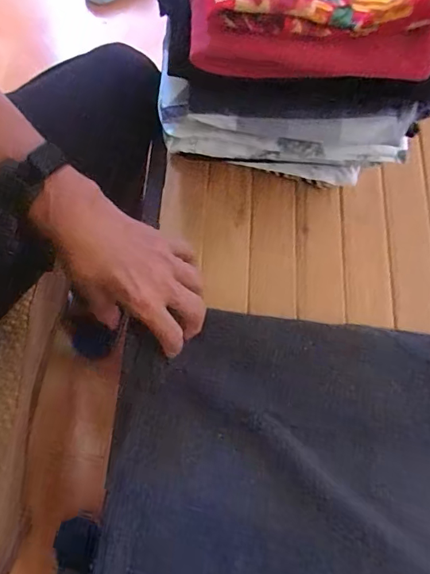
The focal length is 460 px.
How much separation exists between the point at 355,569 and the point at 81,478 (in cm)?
44.5

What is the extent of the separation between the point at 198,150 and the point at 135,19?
77.1 centimetres

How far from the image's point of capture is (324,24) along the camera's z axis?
1.007 ft

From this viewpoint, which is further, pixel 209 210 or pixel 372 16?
pixel 209 210

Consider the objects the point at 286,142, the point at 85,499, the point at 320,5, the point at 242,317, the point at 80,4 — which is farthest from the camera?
the point at 80,4

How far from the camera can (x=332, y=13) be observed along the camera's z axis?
0.30 metres

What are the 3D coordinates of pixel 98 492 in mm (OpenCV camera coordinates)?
(-188, 302, 742)

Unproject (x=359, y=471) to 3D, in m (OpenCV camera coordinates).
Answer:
(0.121, 0.154, 0.469)

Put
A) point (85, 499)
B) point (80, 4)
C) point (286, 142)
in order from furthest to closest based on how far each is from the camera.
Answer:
point (80, 4) → point (85, 499) → point (286, 142)

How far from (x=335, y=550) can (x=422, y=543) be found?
0.244 feet

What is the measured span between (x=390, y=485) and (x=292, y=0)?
1.356 ft

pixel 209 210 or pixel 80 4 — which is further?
pixel 80 4

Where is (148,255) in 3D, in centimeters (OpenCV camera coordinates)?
(-6.0, -3.2, 38.8)

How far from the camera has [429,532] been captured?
466 millimetres

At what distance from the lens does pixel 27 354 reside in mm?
541

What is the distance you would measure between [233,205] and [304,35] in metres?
0.23

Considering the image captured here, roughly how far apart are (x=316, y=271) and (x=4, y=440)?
406mm

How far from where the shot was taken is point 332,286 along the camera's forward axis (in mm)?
582

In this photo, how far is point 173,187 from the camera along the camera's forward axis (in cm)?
50.7

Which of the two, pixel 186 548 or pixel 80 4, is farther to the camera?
pixel 80 4

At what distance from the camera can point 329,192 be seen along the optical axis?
0.53 m

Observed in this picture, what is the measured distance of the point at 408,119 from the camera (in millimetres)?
409

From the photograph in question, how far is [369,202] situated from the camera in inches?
21.71
